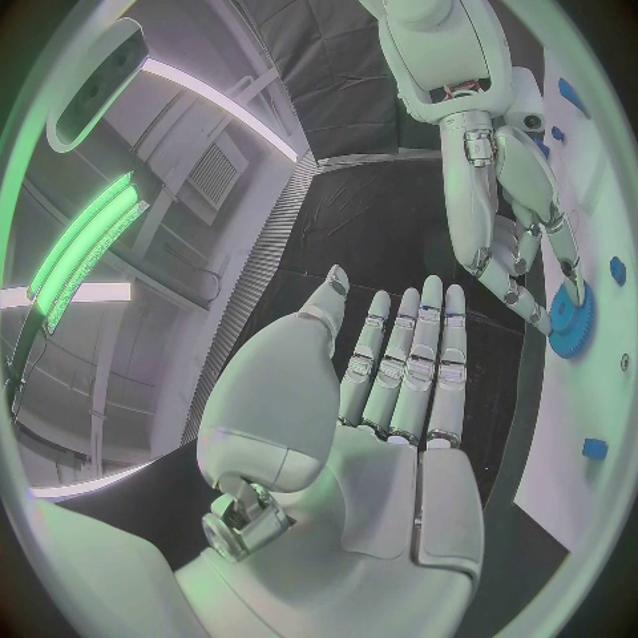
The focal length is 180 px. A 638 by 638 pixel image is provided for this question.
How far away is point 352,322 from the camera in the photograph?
779mm

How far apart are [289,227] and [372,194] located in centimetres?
62.1

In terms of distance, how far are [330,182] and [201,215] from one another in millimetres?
1396

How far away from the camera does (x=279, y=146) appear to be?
1.337 m

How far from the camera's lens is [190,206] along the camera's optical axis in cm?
143.7

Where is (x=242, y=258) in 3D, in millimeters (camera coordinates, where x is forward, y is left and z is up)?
(1477, 703, 443)

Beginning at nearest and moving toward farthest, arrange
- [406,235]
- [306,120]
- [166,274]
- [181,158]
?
[406,235] → [306,120] → [181,158] → [166,274]

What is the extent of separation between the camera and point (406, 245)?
0.749 m

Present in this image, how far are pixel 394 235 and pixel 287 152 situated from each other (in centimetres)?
132.1

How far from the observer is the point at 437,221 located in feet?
2.277

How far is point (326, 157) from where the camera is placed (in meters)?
1.150

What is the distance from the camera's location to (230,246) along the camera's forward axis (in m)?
1.597

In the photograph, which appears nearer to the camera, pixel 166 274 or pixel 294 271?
pixel 294 271

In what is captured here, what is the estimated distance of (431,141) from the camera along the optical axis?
0.785 meters

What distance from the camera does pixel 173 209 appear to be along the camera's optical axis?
4.331 ft

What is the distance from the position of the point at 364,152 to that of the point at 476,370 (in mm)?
1206

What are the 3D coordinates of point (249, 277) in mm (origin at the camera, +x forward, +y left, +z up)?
(1338, 571, 275)

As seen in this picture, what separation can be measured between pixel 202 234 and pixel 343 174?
1.530 m

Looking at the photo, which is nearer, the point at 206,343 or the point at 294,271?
the point at 294,271

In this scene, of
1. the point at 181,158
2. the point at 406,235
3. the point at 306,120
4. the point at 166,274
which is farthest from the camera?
the point at 166,274

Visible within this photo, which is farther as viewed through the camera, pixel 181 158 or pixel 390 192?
pixel 181 158

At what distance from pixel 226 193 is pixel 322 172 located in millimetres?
1111

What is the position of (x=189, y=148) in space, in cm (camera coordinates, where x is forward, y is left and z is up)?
(117.3, 129.9, 135.7)
